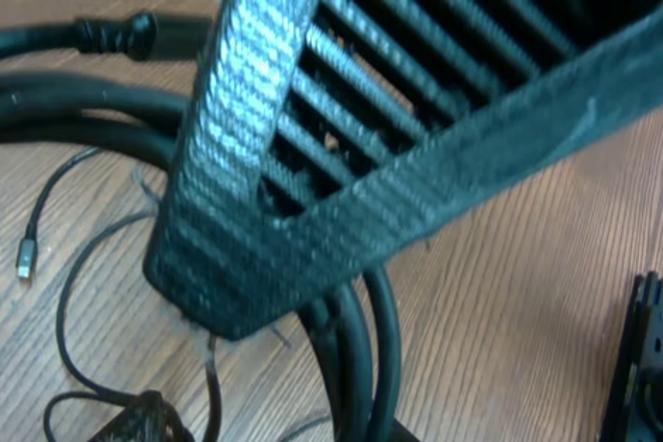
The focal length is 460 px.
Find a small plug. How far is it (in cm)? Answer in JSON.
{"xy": [26, 263], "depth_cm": 32.8}
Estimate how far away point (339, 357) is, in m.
0.08
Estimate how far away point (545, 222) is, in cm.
49.9
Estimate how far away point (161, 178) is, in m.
0.38
